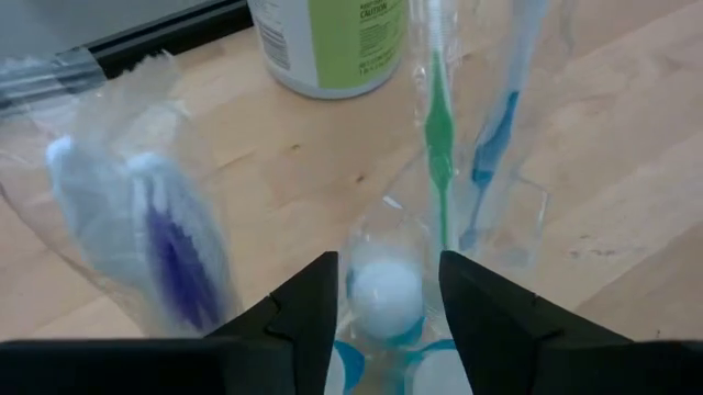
the surface at (x=317, y=104) vs the surface at (x=526, y=240) closest ... surface at (x=526, y=240)
the surface at (x=310, y=34) vs the surface at (x=606, y=27) closest ... surface at (x=310, y=34)
the surface at (x=387, y=232) z distance from camera (metres) ... 0.221
real distance the surface at (x=526, y=240) to the surface at (x=606, y=27) (metres) ... 0.211
the surface at (x=472, y=140) depth (metres) ... 0.248
